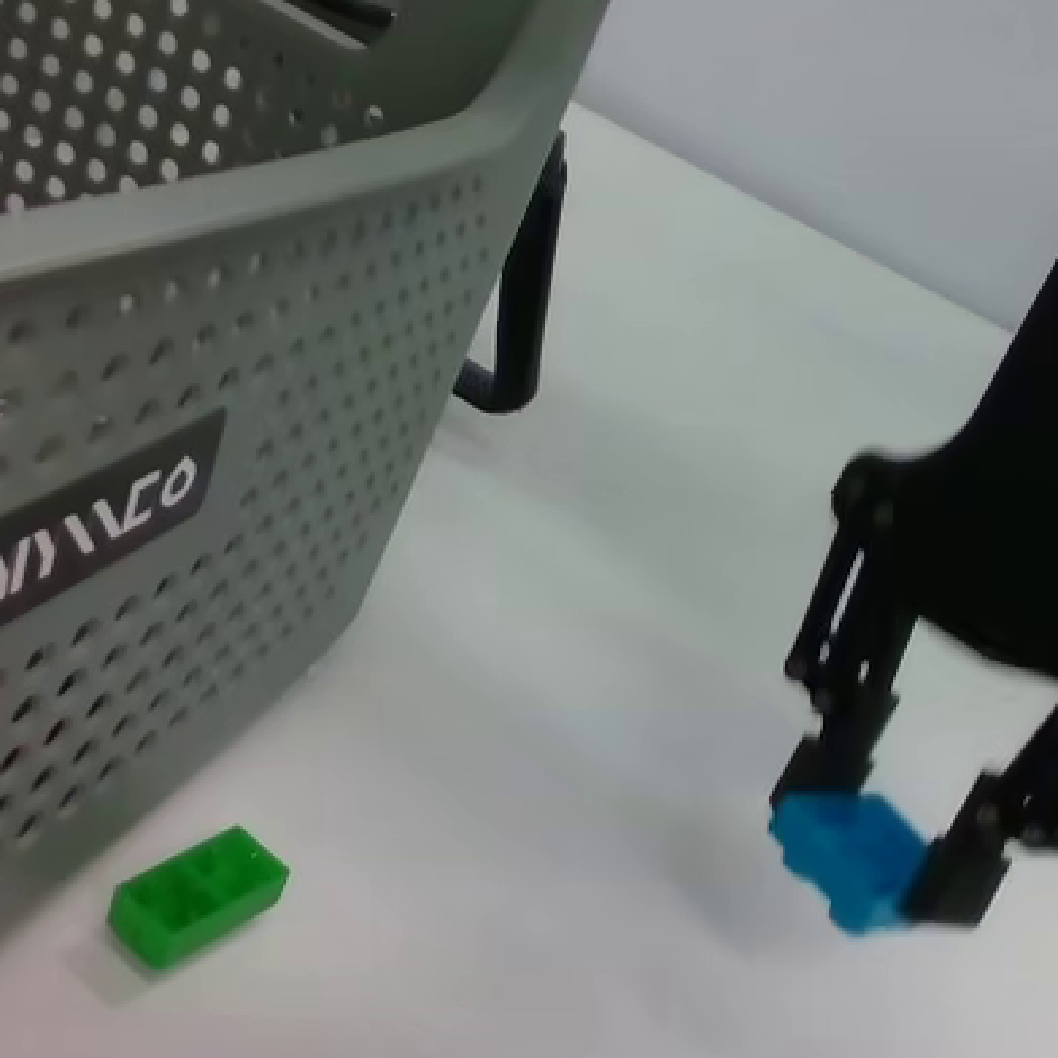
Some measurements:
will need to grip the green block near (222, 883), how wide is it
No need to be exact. About 2 centimeters.
